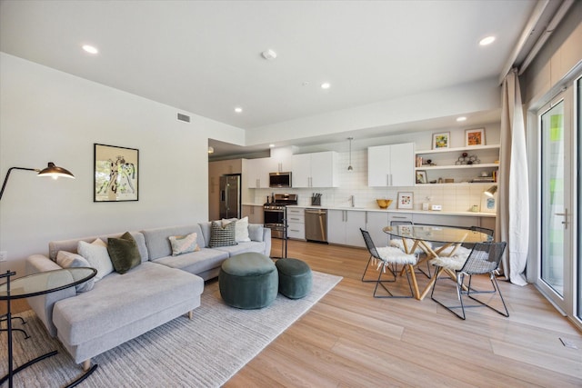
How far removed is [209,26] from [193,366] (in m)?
3.03

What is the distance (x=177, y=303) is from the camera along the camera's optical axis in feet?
7.40

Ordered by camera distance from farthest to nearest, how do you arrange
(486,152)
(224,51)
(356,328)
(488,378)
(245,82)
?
(486,152), (245,82), (224,51), (356,328), (488,378)

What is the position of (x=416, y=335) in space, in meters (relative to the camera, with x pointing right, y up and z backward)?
(1.14, -1.28, -2.15)

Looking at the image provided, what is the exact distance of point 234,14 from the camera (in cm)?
223

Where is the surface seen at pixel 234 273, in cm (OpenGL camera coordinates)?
(-62, -88, -261)

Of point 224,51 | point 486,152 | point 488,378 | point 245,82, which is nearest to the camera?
point 488,378

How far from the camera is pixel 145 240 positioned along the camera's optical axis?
3.16m

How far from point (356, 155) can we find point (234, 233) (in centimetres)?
352

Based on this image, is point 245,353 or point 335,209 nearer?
point 245,353

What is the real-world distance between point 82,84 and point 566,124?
19.8ft

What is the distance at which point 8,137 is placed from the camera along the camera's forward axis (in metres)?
2.89

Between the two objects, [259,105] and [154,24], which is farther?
[259,105]

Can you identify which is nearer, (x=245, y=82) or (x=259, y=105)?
(x=245, y=82)

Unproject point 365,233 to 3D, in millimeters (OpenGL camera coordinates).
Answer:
(982, -530, -3154)

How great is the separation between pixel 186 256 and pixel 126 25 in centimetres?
265

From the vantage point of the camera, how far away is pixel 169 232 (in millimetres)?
3424

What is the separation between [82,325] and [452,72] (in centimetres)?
481

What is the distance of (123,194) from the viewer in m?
3.91

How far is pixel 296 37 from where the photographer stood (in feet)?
8.36

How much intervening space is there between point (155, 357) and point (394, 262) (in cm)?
255

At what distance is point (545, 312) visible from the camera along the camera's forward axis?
251 centimetres

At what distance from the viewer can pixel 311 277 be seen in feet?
9.71
